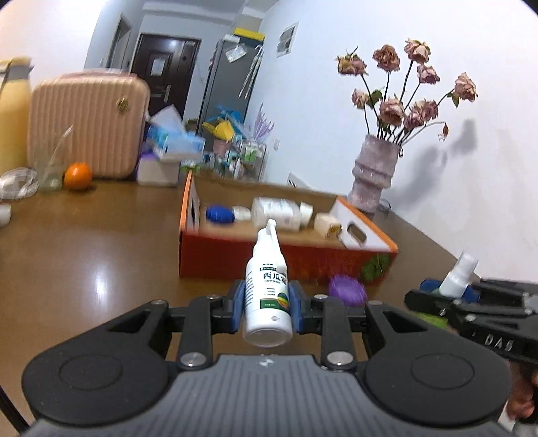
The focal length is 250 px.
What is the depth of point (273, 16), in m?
2.337
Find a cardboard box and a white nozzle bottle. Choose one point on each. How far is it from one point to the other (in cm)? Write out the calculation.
Cardboard box: pixel (214, 251), depth ≈ 27.7 cm
White nozzle bottle: pixel (268, 320), depth ≈ 12.1 cm
Offset in the image plane ≈ 6.4 cm
Depth offset = 27.7 − 12.1 = 15.6 cm
Distance = √(offset in the image plane² + depth offset²) = √(6.4² + 15.6²) = 16.9 cm
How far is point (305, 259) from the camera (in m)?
0.314
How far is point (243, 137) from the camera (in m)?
2.298
